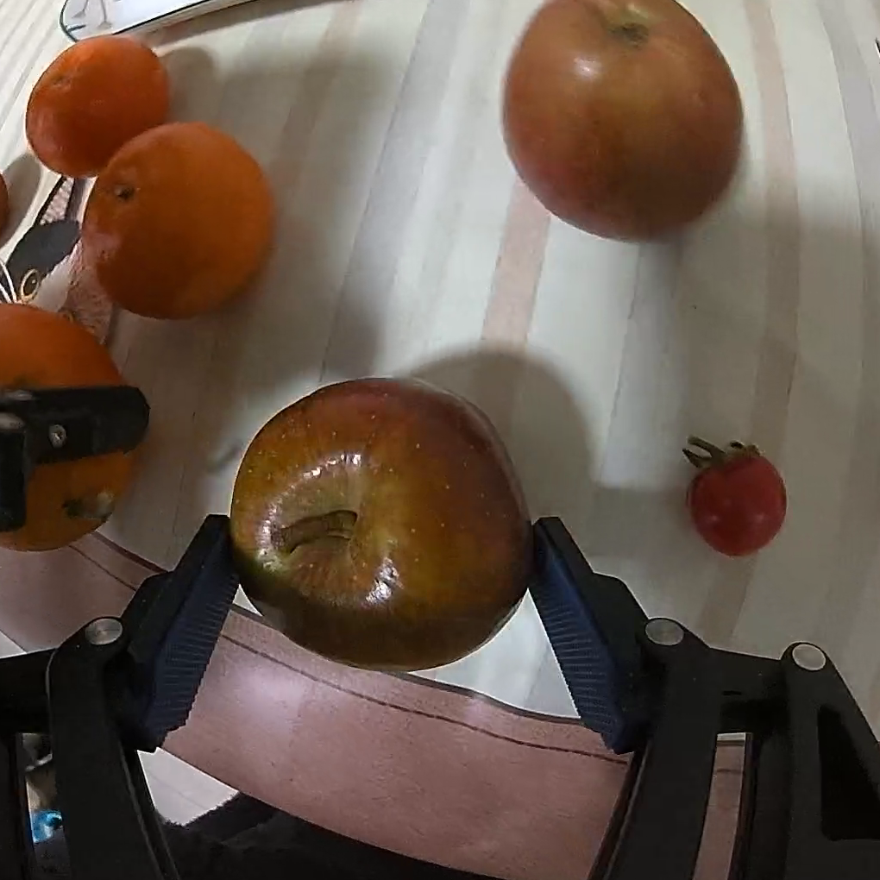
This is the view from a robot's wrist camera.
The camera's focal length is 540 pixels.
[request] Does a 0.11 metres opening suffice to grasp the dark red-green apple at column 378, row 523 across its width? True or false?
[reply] true
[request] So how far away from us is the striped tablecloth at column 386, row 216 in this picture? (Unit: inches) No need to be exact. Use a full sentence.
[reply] Seen from the camera, the striped tablecloth at column 386, row 216 lies at a depth of 6 inches.
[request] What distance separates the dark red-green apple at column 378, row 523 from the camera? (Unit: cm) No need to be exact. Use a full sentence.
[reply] The z-distance from the camera to the dark red-green apple at column 378, row 523 is 9 centimetres.
